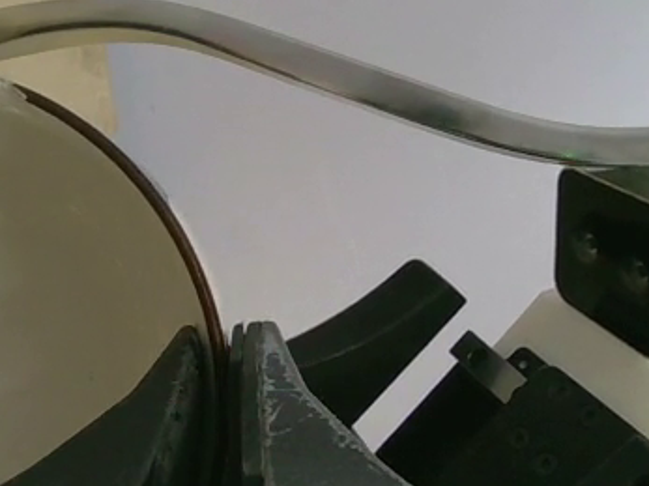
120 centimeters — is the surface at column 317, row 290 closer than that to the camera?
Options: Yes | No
Yes
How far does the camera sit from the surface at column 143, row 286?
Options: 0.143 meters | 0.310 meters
0.143 meters
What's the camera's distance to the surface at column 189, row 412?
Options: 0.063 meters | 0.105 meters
0.105 meters
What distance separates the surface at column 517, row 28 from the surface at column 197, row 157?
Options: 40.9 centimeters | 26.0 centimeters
26.0 centimeters
